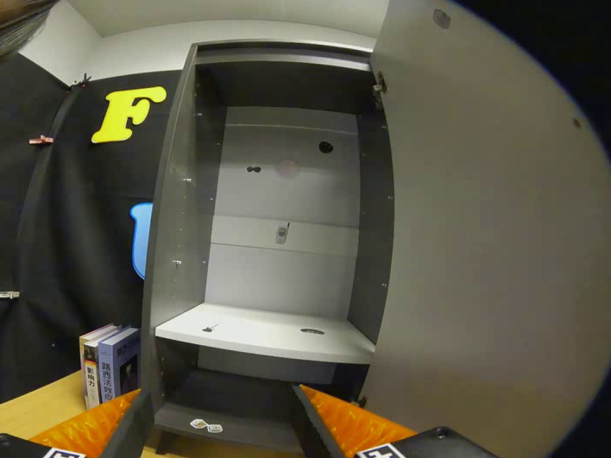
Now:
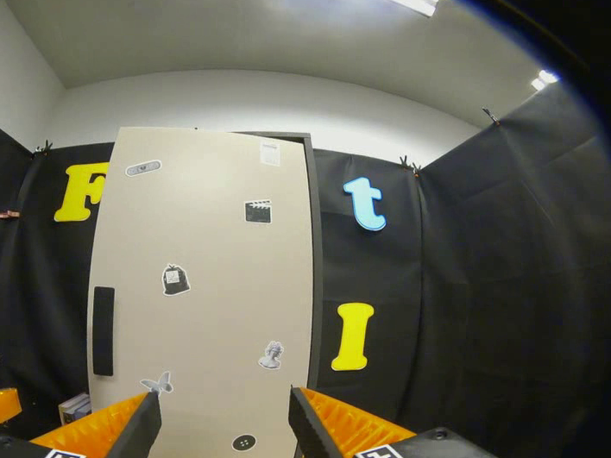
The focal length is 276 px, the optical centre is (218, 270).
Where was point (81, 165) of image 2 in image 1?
[123, 91]
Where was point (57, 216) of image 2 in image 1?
[95, 138]
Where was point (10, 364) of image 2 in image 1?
[31, 298]
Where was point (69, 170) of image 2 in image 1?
[110, 96]
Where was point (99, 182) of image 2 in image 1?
[143, 104]
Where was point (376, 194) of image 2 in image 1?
hidden
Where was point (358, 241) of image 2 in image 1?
hidden
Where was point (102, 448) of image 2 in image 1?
on the gripper
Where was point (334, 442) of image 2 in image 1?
on the gripper
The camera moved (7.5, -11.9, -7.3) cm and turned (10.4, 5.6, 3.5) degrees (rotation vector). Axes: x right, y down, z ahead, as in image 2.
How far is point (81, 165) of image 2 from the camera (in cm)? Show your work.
Match in image 1: (123, 91)
Lens distortion: too large to triangulate
Depth ≈ 100.1 cm
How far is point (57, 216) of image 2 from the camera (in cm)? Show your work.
Match in image 1: (95, 138)
Lens distortion: too large to triangulate
Depth ≈ 93.6 cm
